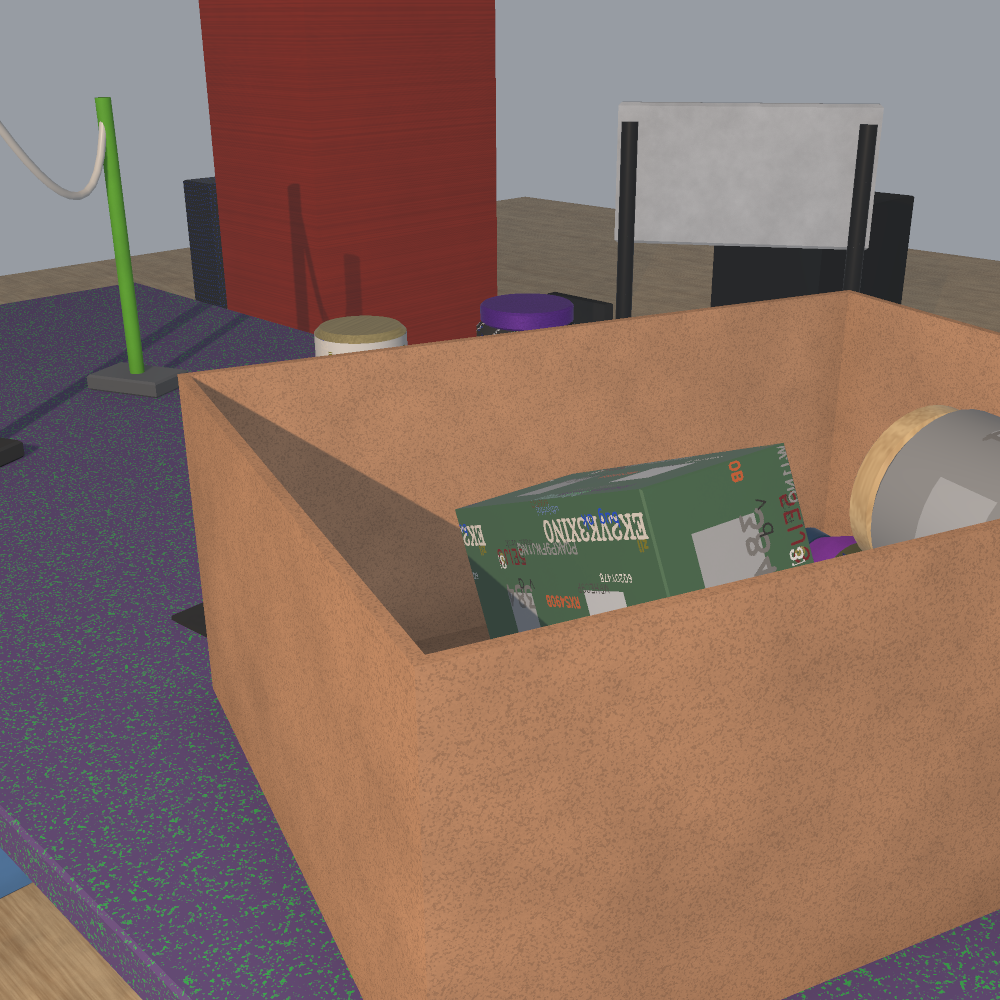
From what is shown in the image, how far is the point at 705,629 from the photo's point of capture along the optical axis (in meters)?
0.346

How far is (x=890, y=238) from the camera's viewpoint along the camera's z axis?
3.071 metres

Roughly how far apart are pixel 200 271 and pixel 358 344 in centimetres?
279.9

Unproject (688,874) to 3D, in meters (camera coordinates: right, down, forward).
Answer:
(0.060, 0.119, 0.379)

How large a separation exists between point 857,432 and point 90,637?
46.9cm

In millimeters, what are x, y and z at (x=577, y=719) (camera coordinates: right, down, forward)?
(22, 62, 336)

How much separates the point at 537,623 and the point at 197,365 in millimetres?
785

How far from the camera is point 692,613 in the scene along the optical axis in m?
0.341

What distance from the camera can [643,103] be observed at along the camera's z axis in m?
1.953

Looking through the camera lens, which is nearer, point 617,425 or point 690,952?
point 690,952

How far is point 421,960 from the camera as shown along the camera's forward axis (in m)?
0.347

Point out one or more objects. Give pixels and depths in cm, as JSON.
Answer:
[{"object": "jar", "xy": [927, 476], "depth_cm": 50.1}]

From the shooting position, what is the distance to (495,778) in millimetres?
330

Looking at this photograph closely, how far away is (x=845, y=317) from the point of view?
71.5 cm

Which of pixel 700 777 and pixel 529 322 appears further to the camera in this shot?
pixel 529 322

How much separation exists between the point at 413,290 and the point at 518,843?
167.0 cm

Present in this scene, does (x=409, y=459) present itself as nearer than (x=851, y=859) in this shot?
No

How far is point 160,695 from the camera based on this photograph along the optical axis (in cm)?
62.0
